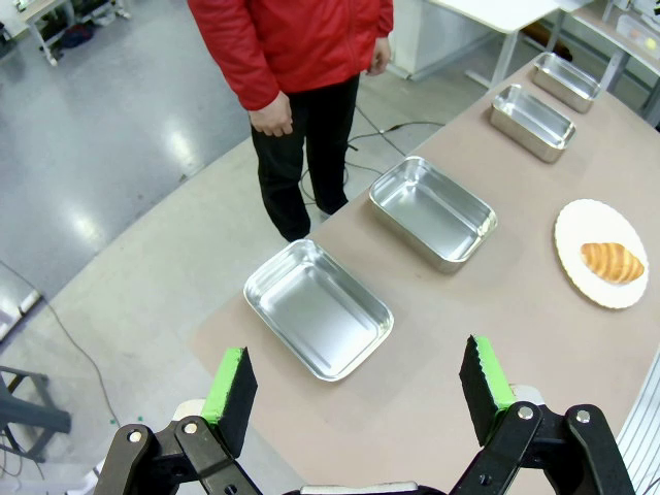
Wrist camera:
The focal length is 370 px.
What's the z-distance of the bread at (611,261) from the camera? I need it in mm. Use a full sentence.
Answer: The bread at (611,261) has a depth from the camera of 511 mm.
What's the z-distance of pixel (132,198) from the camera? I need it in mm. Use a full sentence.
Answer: Pixel (132,198) has a depth from the camera of 1771 mm.
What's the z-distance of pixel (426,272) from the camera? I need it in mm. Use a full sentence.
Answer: Pixel (426,272) has a depth from the camera of 556 mm.
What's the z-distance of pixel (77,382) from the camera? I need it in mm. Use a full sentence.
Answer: Pixel (77,382) has a depth from the camera of 1312 mm.
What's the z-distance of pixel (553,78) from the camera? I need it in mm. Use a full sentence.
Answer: Pixel (553,78) has a depth from the camera of 739 mm.
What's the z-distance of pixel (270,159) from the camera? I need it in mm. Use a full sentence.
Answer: Pixel (270,159) has a depth from the camera of 1068 mm.
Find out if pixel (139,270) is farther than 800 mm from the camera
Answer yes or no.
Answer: Yes.
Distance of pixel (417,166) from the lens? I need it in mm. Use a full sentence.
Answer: Seen from the camera, pixel (417,166) lies at a depth of 601 mm.
